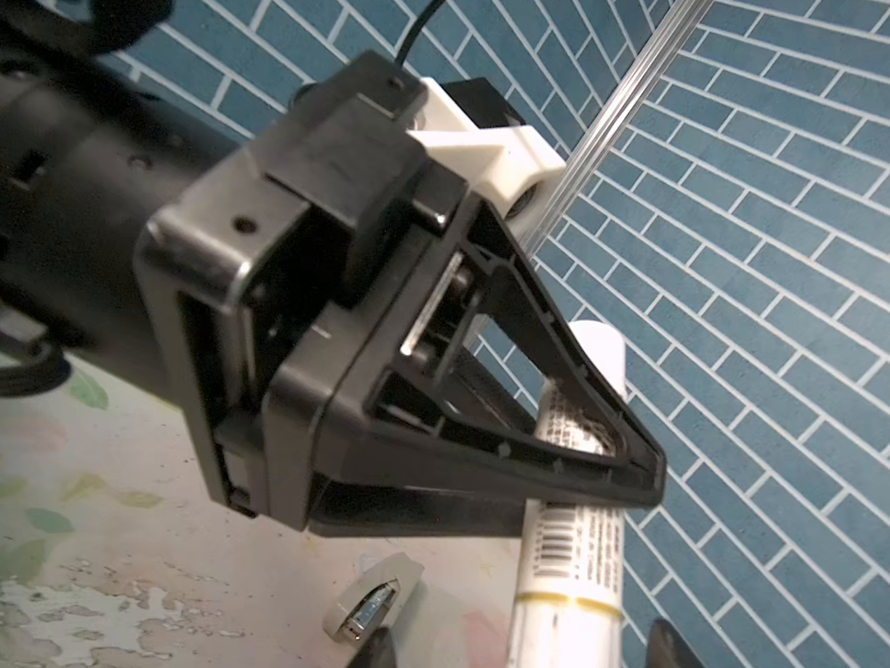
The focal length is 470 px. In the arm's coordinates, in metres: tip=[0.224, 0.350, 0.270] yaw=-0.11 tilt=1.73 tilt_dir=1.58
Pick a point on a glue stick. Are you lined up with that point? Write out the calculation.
Glue stick: pixel (564, 628)
Going straight down, the gripper lands: below the image
Offset right in the image ≈ 0.009 m
Offset up in the image ≈ 0.004 m
Image right, in the arm's axes = (cos(yaw), sin(yaw)) = (cos(-0.11), sin(-0.11)) = (0.994, -0.110)
Image up, in the arm's axes = (-sin(yaw), cos(yaw)) = (0.110, 0.994)
Move = offset right × image right + offset up × image up = 0.009 × (0.994, -0.110) + 0.004 × (0.110, 0.994) = (0.009, 0.003) m
New position = tip + move = (0.224, 0.350) + (0.009, 0.003) = (0.233, 0.353) m
Distance to move = √(0.009² + 0.003²) = 0.009 m
Lined up (within 0.02 m)? 0.009 < 0.02, so yes
